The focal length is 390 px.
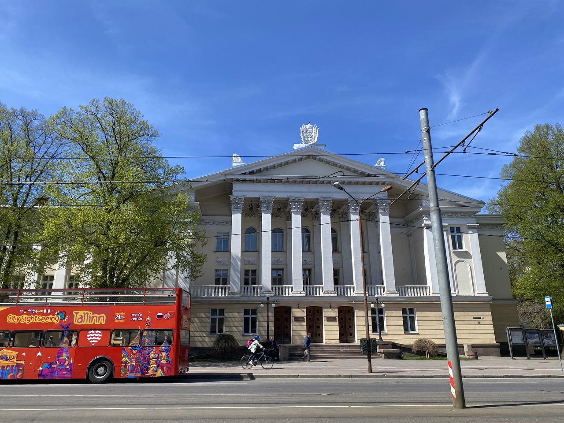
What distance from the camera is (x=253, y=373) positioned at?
1867 centimetres

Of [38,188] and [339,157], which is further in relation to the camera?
[339,157]

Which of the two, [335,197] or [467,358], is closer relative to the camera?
[467,358]

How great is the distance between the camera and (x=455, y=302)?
32.2 metres

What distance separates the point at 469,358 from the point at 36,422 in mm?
27381

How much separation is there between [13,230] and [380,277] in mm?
28305

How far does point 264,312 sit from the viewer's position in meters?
30.5

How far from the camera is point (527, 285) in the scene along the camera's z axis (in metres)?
29.8

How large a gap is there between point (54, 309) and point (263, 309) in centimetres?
1654

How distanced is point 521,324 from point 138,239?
35895 mm

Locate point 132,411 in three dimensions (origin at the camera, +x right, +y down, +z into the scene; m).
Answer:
(-3.48, 4.67, 9.16)

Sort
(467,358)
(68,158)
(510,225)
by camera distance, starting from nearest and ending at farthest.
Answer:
(68,158) → (467,358) → (510,225)

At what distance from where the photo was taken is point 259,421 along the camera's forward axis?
8055 millimetres

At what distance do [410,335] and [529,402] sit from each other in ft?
70.4

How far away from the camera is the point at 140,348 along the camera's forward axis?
16.4m

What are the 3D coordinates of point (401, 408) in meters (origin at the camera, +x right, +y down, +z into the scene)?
(2.88, 4.76, 9.48)

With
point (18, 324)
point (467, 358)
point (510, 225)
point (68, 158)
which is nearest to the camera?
point (18, 324)

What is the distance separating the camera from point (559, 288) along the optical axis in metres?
28.6

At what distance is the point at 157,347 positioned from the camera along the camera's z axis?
16438mm

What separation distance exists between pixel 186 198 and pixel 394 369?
16548 mm

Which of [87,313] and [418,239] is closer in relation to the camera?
[87,313]

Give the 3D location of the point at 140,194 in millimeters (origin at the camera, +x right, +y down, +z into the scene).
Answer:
(-8582, -1004, 23891)

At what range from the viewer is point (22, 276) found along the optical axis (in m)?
25.5
